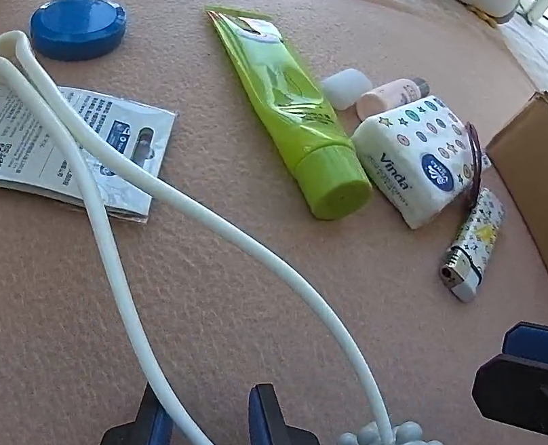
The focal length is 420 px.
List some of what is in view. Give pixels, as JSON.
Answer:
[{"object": "white neck massager", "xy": [127, 296]}]

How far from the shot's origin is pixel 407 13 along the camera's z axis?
14.35 inches

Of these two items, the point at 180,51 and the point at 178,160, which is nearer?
the point at 178,160

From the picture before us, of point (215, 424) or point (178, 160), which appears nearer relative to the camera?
point (215, 424)

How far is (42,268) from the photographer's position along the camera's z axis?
4.89 inches

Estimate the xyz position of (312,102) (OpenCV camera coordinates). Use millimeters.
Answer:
(20, -58, 198)

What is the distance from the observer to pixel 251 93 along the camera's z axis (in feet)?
0.629

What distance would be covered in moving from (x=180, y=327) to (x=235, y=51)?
0.147m

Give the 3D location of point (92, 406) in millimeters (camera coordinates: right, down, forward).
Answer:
(-54, 55, 109)

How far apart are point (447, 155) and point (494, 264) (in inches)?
2.79

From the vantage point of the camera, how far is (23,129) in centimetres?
14.0

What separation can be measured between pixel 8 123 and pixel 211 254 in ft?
0.322

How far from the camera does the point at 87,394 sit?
11.0cm

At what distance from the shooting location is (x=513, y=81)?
15.75 inches

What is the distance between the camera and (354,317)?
6.32 inches

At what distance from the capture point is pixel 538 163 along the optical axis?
0.771 feet

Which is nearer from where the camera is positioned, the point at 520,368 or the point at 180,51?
the point at 520,368

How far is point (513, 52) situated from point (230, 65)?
0.495 meters
